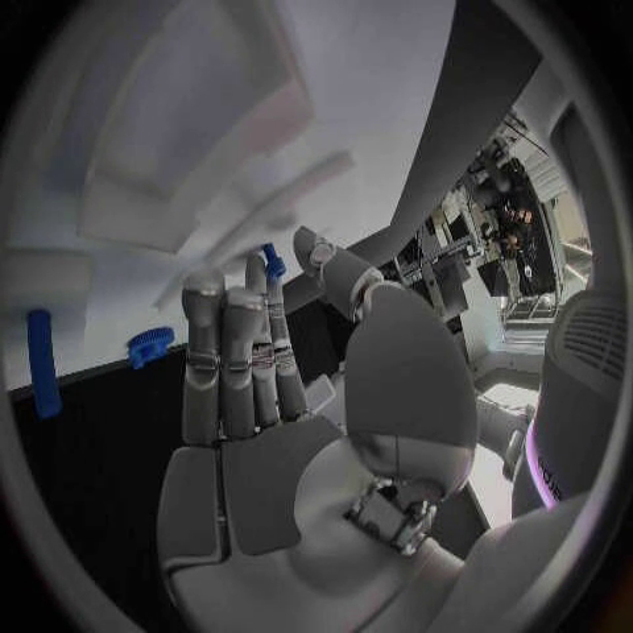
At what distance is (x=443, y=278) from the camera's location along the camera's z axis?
1.063m

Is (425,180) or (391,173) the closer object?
(391,173)

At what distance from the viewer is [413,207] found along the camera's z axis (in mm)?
195

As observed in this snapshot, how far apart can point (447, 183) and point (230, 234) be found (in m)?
0.236

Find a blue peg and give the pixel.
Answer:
[42, 364]

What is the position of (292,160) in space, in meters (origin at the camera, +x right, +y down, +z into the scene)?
(-0.009, -0.057, 0.069)

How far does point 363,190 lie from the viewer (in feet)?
0.379

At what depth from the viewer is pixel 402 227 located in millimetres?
263

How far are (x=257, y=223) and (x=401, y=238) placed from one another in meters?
0.332

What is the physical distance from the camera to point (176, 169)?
45 millimetres

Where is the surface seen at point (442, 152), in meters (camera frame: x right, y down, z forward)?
(0.107, -0.108, 0.098)

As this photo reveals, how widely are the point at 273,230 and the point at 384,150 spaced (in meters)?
0.080

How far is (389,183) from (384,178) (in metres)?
0.013

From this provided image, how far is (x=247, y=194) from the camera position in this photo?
0.077 m

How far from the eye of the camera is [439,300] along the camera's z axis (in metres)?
0.984

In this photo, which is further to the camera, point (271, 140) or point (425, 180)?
point (425, 180)

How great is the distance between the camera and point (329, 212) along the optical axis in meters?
0.124

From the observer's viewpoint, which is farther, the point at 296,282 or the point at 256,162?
the point at 296,282
